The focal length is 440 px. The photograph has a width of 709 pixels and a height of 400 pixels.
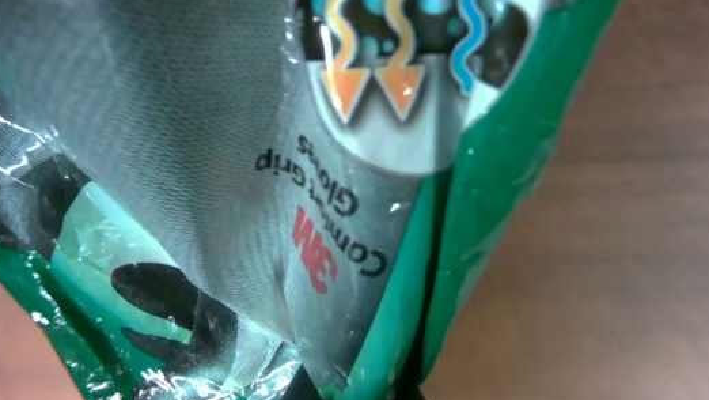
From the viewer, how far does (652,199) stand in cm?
16.3

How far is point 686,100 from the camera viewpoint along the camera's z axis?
15.5 centimetres

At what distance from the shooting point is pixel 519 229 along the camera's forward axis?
0.576ft

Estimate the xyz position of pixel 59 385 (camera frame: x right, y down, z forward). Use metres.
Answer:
(-0.170, 0.107, 0.248)

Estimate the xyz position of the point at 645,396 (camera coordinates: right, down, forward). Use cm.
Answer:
(12.0, 8.1, 17.7)

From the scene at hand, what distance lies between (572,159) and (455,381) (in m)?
0.107

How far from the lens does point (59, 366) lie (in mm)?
246

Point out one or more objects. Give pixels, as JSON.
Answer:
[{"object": "pack", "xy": [198, 176]}]

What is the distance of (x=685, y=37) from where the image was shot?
5.99 inches

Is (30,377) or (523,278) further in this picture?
(30,377)

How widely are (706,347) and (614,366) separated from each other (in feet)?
0.111

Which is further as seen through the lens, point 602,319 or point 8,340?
point 8,340

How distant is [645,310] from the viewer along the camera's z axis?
0.171 metres

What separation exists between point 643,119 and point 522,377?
0.114 metres

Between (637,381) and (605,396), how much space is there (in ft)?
0.047

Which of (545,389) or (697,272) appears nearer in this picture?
(697,272)

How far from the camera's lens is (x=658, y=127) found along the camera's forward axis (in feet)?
0.521

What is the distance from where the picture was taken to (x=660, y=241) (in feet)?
0.542
